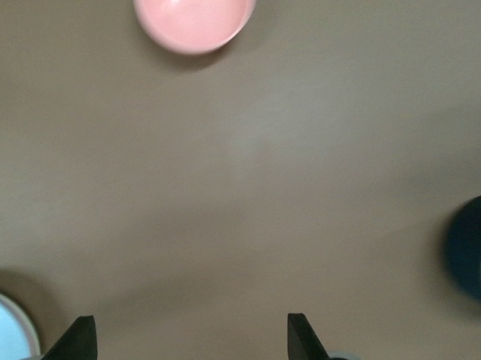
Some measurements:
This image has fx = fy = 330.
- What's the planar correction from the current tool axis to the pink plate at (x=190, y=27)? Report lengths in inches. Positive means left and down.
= +0.7, -10.0
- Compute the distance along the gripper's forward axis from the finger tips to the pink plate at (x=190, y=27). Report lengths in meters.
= 0.281
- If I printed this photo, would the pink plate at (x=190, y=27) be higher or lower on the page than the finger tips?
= higher
